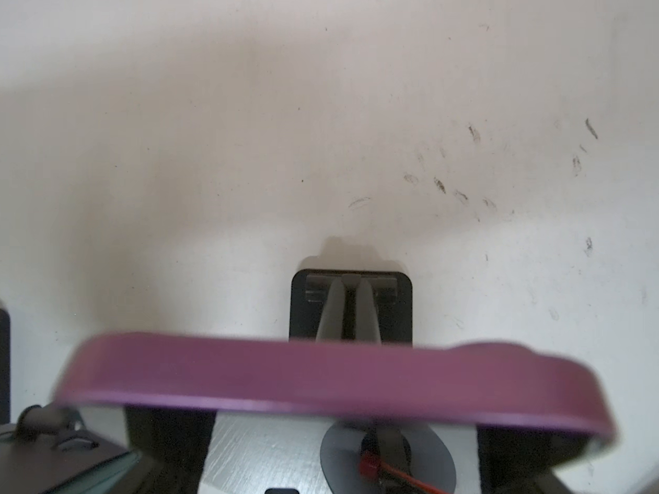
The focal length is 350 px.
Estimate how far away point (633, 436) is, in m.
0.19
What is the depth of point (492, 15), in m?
0.23
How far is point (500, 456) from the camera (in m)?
0.07
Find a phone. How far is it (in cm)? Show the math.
Pixel: (330, 379)
Edges: (70, 359), (604, 396)
Apparent size = √((604 - 70)² + (396 - 359)²) = 535 px
True size ≈ 6.2 cm
Depth = focal length × true size / apparent size = 350 × 6.2 / 535 = 4.1 cm
